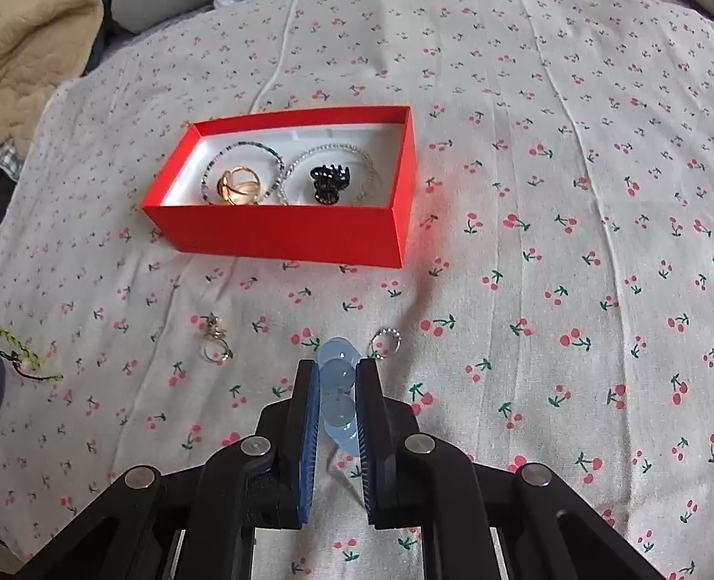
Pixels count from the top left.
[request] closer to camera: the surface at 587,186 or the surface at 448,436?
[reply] the surface at 448,436
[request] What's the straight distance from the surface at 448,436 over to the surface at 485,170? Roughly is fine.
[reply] ~18 cm
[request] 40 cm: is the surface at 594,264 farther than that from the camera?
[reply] no
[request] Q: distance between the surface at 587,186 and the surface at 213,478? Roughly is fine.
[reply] ~28 cm
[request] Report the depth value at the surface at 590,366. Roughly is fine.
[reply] ~18 cm
